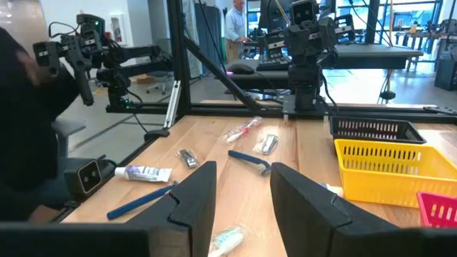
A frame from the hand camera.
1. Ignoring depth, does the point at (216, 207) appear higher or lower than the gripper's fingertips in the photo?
The point at (216, 207) is lower in the photo.
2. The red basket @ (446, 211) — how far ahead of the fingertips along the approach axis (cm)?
Still 15.1 centimeters.
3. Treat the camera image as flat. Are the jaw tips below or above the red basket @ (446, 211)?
In the camera image, the jaw tips are above the red basket @ (446, 211).
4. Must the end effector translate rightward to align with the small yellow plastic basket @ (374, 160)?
Yes
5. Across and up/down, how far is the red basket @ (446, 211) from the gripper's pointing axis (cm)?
Go 24.4 centimeters to the right and 13.9 centimeters down.
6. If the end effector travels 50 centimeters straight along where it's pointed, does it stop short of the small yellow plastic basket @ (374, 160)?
No
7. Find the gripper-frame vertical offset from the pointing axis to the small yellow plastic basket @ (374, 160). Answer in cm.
Go 15.3 centimeters down.
